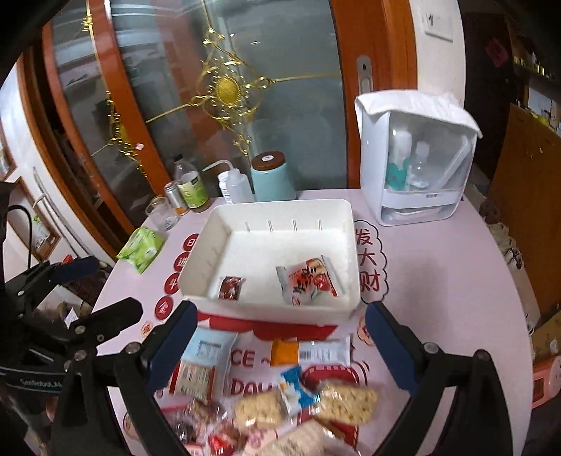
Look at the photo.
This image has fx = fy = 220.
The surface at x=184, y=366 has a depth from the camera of 29.3 cm.
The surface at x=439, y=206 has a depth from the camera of 40.0 cm.
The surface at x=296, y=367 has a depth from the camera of 30.1 cm.
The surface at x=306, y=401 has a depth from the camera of 23.9 cm.
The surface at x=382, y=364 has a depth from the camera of 27.7 cm.
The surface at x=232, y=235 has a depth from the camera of 53.7 cm.
